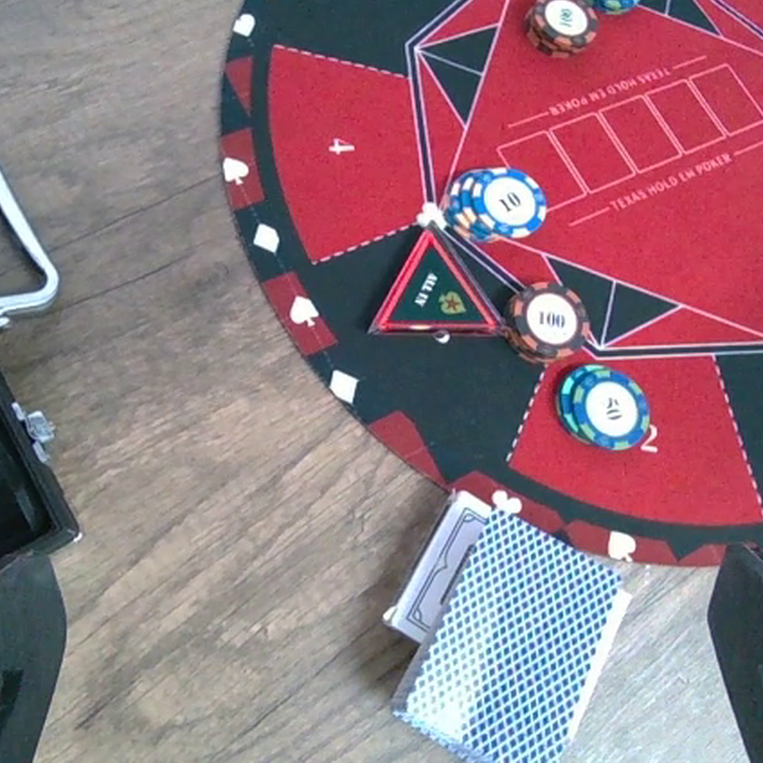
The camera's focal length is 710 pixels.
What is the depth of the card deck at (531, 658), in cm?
28.2
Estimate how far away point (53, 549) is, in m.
0.263
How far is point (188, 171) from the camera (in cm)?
35.9
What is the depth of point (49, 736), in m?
0.268
